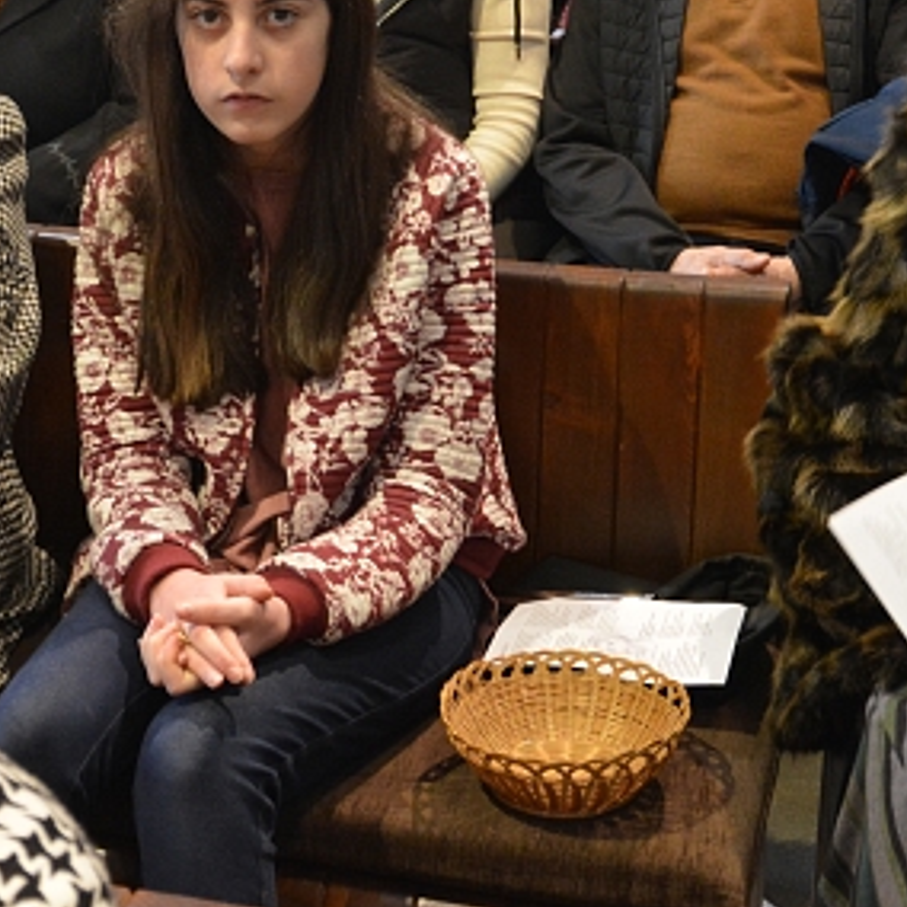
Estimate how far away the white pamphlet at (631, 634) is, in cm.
314.8
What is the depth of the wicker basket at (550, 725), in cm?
280.9
